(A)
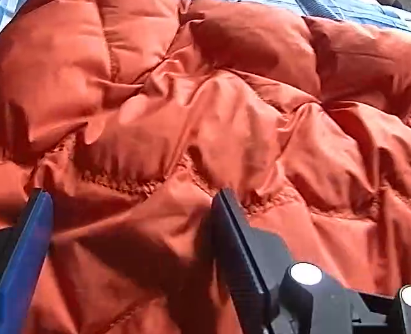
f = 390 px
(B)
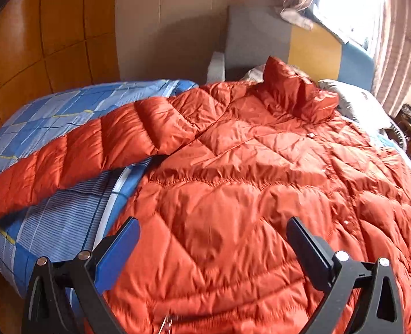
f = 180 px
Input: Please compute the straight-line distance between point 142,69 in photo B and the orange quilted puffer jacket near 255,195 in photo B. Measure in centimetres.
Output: 154.8
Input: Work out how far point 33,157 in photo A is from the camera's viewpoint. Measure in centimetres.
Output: 13.2
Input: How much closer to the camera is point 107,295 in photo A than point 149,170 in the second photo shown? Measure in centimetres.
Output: 10.4
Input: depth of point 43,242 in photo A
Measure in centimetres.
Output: 9.8
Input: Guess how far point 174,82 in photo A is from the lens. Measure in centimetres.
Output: 16.9
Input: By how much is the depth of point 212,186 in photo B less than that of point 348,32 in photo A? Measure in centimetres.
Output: 5.4
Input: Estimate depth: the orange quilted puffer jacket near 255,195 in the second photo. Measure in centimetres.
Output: 17.4
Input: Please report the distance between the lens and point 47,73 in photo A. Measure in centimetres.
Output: 14.7
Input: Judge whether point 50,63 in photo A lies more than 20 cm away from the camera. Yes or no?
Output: no
